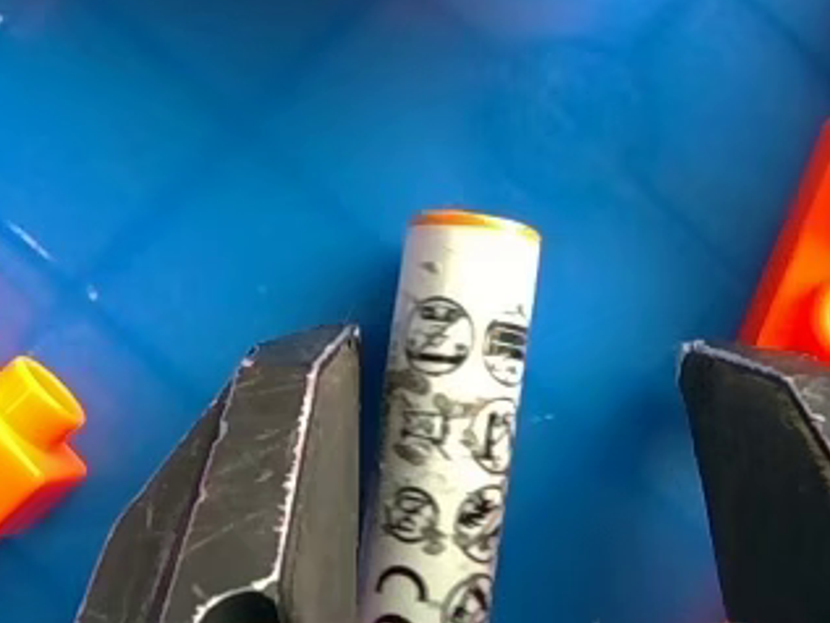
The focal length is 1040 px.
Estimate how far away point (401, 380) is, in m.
0.095
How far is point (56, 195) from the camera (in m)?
0.110
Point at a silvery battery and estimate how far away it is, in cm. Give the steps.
Pixel: (456, 409)
Edge pixels: (383, 422), (512, 441)
Span in pixels = √((512 − 383)² + (441 − 422)²) = 130 px
Physical span ≈ 1.2 cm
Depth = focal length × physical span / span in pixels = 1040 × 1.2 / 130 = 9.6 cm
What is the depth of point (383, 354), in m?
0.112
